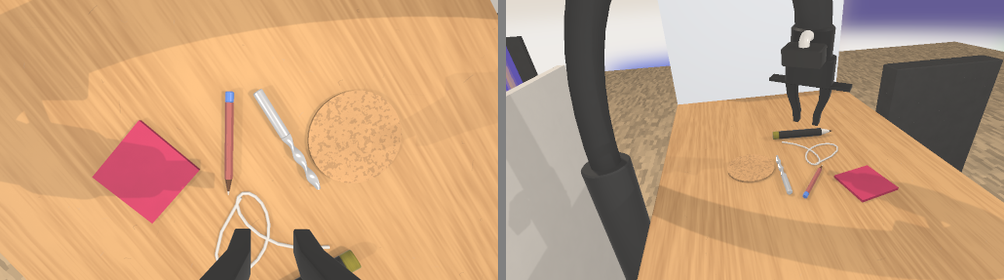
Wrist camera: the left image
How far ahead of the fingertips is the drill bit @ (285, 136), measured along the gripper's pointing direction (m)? ~0.080 metres
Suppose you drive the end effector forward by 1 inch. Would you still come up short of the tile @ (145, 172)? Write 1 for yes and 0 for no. 1
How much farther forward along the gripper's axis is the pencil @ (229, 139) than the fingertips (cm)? ~8.0 centimetres
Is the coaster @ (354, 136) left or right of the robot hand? Right
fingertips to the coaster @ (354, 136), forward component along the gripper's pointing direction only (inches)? ~3.5 inches
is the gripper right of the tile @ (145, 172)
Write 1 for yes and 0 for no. 1
